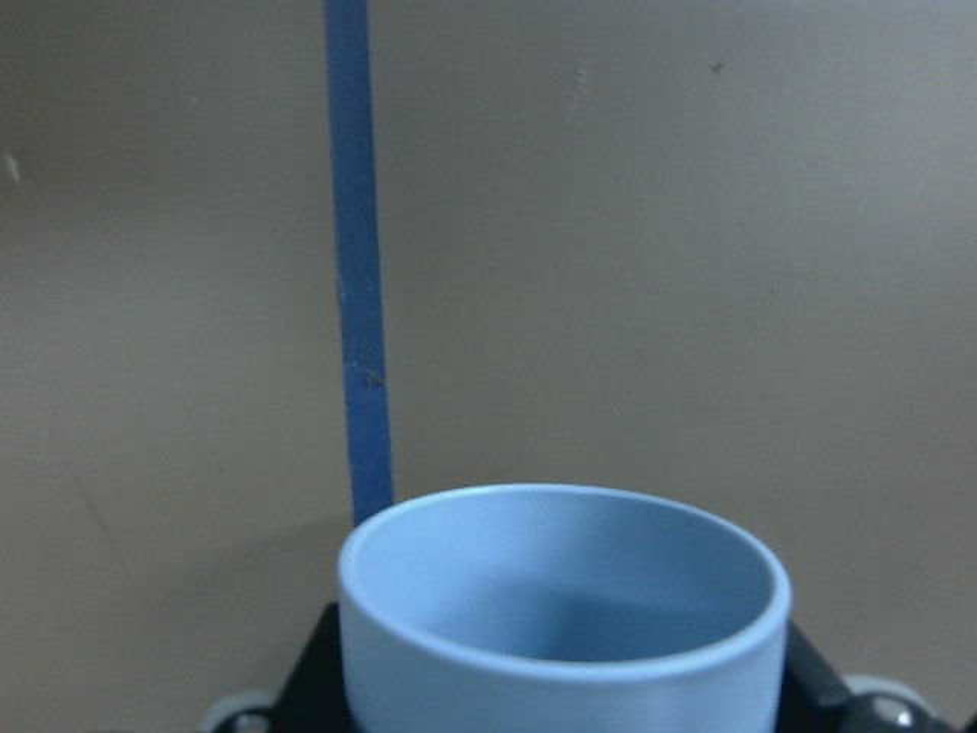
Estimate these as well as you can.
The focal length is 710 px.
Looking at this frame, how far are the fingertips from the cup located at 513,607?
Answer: Roughly 12 mm.
